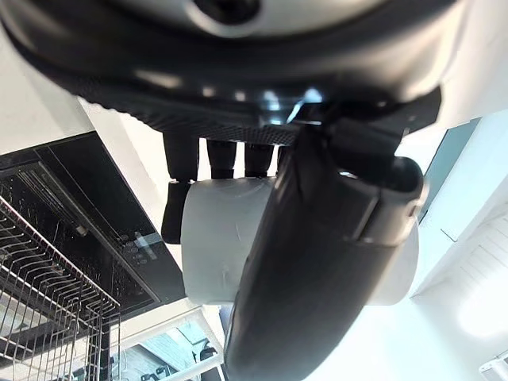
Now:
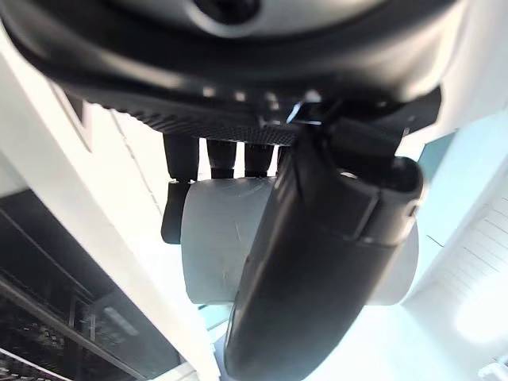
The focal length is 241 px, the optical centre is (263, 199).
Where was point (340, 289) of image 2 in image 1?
on the gripper
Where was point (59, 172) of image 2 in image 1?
[111, 122]
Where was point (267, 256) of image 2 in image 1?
on the gripper
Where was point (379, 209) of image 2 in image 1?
on the gripper
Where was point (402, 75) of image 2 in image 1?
on the gripper
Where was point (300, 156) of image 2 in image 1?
on the gripper
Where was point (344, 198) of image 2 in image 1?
on the gripper
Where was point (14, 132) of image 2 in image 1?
hidden
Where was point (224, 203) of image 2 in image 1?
moved
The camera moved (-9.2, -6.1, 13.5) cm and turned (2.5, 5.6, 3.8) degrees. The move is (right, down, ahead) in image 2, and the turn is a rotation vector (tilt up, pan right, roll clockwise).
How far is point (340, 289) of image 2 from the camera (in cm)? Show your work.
Same point in image 1: it moves with the camera, so can't triangulate
Depth by eye ≈ 6.0 cm
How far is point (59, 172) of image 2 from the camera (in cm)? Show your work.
Same point in image 1: (111, 122)
Lens distortion: small
Without the rotation = (111, 122) rotated by (-2.5, -5.6, -3.8) degrees = (73, 140)
Shift in y = 140 - 172 = -32 px
Pixels from centre = 140 - 199 = -59 px
Depth = (focal length × move down - pixels from centre × move ahead) / shift = (241 × (-6.1) - (-59) × 13.5) / (-32) = (-1470.1 - (-796.5)) / (-32) = -673.6 / (-32) = 21.1 cm
